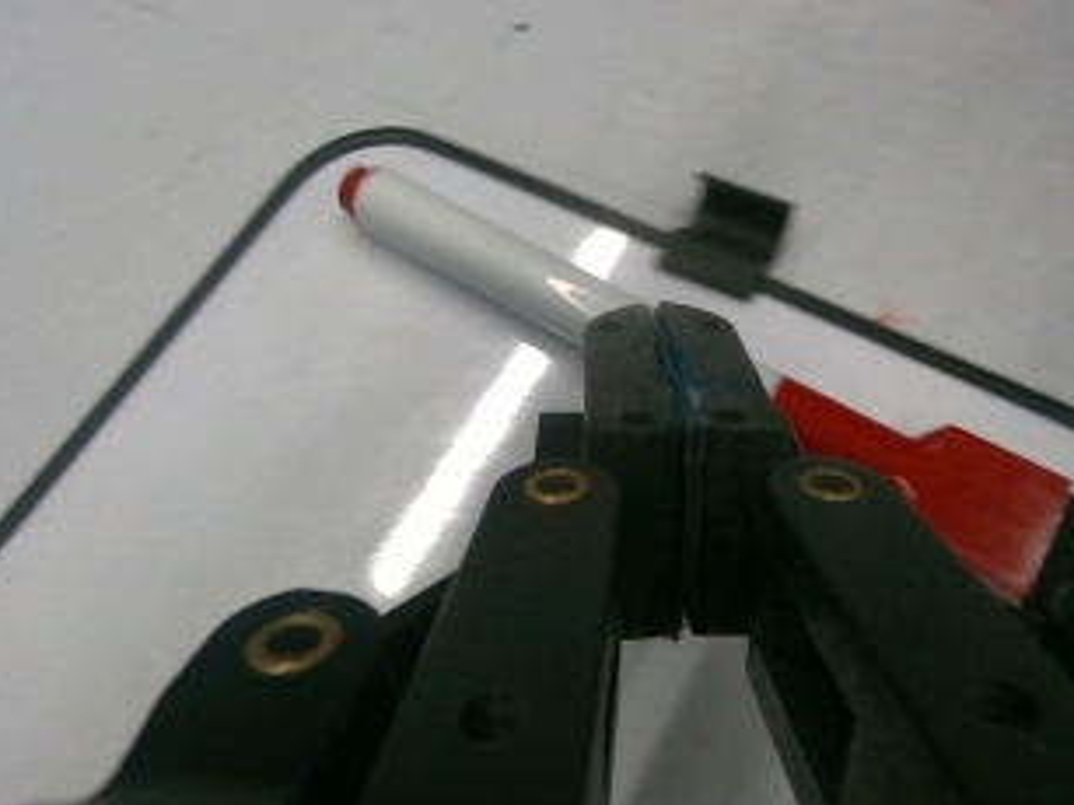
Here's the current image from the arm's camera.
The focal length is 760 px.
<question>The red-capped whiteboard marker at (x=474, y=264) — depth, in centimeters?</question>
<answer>12.0 cm</answer>
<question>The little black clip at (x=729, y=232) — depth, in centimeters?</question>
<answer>12.3 cm</answer>
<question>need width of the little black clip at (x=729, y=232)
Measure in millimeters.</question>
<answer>15 mm</answer>
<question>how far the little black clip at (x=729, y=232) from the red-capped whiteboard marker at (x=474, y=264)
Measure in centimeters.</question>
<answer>4.1 cm</answer>
